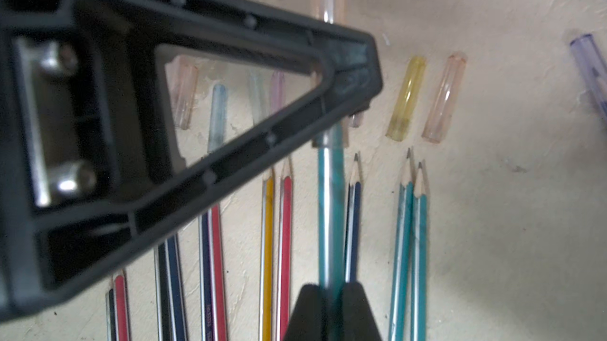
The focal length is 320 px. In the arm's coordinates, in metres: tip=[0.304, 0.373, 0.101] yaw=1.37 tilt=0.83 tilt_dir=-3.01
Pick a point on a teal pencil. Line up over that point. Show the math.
Teal pencil: pixel (327, 218)
Going straight down, the gripper lands at: (387, 275)
Error right in the picture ≈ -0.002 m
Error up in the picture ≈ 0.024 m
Picture right, in the arm's axes = (cos(yaw), sin(yaw)) = (cos(1.37), sin(1.37)) = (0.199, 0.980)
Picture up, in the arm's axes = (-sin(yaw), cos(yaw)) = (-0.980, 0.199)
Move = error right × picture right + error up × picture up = -0.002 × (0.199, 0.980) + 0.024 × (-0.980, 0.199) = (-0.024, 0.003) m
New position = tip + move = (0.304, 0.373) + (-0.024, 0.003) = (0.280, 0.376) m
Distance to move = √((-0.024)² + 0.003²) = 0.024 m
Lined up to begin with (within 0.02 m)? 0.024 ≥ 0.02, so no
